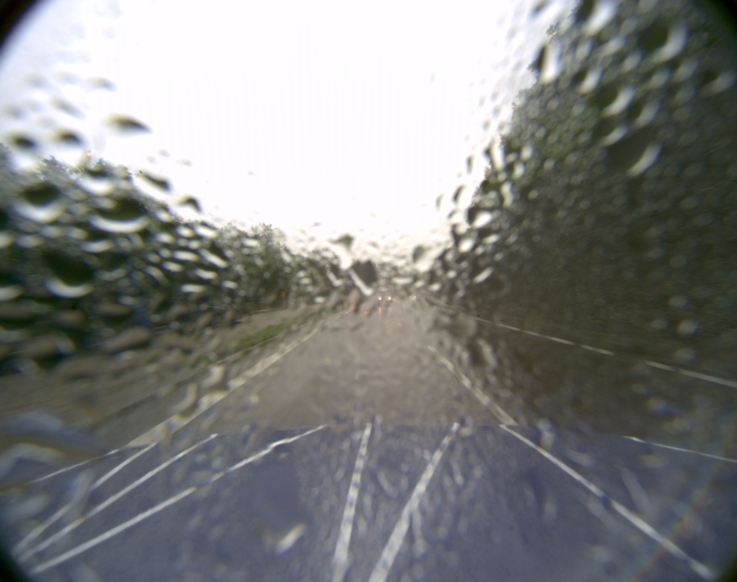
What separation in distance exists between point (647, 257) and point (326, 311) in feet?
53.3

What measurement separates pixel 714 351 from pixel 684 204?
3805 mm

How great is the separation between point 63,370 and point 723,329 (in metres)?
15.0

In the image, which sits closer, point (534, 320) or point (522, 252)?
point (534, 320)

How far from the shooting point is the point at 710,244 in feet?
19.4

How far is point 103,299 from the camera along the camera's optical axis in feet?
24.7

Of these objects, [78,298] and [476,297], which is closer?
[78,298]

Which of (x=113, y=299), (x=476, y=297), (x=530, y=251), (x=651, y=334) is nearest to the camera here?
(x=651, y=334)

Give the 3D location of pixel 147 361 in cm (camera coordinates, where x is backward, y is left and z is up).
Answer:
(-703, 603, -183)

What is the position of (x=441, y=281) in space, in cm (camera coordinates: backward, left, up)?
(-3848, -1064, 188)

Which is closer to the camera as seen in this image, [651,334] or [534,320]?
[651,334]

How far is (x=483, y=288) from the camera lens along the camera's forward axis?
18.7 m

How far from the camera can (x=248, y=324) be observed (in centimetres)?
1516

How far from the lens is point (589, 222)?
977 centimetres

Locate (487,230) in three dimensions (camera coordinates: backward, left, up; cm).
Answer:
(-2133, -970, 522)

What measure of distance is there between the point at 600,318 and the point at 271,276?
117 ft

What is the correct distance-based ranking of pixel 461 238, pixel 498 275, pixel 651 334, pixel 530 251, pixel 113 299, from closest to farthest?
1. pixel 651 334
2. pixel 113 299
3. pixel 530 251
4. pixel 498 275
5. pixel 461 238

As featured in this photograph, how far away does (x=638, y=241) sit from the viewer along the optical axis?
7661 mm

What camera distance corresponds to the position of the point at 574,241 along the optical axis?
10.2m

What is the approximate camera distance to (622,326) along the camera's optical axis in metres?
7.46

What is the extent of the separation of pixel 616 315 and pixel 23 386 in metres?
14.8

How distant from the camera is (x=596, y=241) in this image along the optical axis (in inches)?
360

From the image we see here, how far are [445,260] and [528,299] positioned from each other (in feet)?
91.8
